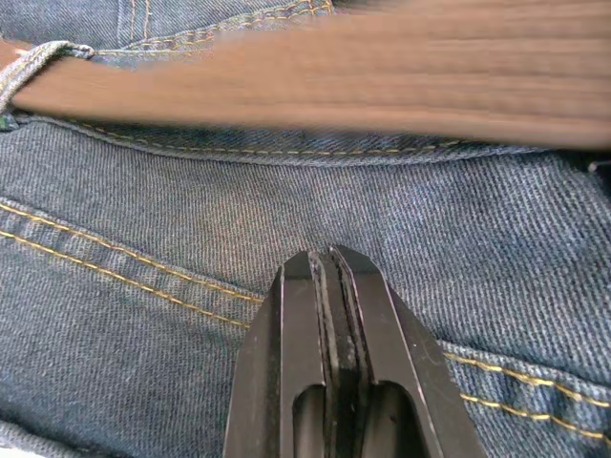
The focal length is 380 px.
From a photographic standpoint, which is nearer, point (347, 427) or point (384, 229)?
point (347, 427)

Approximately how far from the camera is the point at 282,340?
62mm

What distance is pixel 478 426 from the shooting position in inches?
3.11

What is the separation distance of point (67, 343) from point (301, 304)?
0.07 meters

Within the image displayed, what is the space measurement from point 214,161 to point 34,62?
0.08 m

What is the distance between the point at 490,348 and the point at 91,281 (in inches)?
4.13

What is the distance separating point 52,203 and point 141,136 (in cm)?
3.4

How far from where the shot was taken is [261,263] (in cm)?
10.1

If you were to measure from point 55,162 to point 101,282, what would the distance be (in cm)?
4.6

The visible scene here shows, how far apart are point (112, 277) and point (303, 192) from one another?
0.194ft

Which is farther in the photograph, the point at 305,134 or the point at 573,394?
the point at 305,134

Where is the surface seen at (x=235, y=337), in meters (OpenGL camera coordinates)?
(-0.017, -0.029, -0.093)

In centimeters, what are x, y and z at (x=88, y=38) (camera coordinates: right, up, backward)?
(-9.3, 8.0, -15.9)

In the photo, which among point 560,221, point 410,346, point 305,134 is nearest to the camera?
point 410,346

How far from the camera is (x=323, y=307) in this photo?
7.0cm

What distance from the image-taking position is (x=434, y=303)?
90 mm

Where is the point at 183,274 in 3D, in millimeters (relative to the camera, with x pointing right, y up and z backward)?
(-33, -14, -103)

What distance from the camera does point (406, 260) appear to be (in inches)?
3.77

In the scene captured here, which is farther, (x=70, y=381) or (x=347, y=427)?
(x=70, y=381)

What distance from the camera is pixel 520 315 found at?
0.08 m

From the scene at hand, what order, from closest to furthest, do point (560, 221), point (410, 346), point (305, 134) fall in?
point (410, 346), point (560, 221), point (305, 134)

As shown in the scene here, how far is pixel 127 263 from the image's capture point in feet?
0.35

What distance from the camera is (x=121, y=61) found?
0.13 meters
